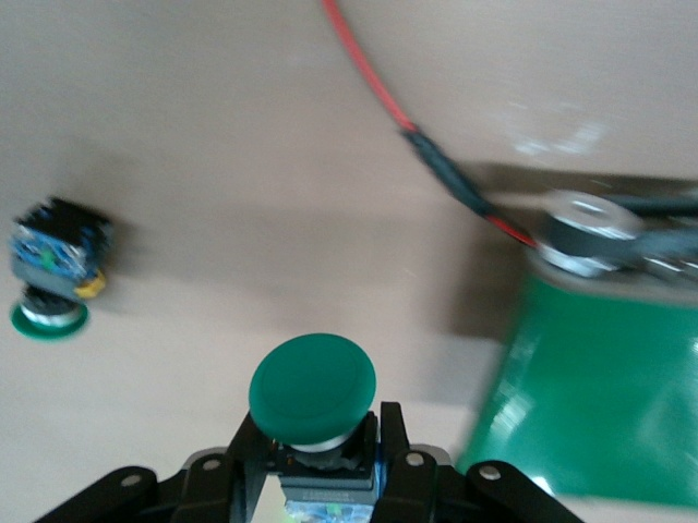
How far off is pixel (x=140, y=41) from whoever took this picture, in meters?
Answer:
About 0.177 meters
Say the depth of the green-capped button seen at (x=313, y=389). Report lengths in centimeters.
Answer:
About 12.4 centimeters
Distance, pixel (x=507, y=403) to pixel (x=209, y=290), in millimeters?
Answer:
About 179 millimeters
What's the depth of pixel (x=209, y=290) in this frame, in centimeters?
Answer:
About 25.9 centimeters
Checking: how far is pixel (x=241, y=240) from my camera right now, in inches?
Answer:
About 9.2 inches
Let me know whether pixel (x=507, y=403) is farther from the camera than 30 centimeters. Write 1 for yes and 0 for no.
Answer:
0
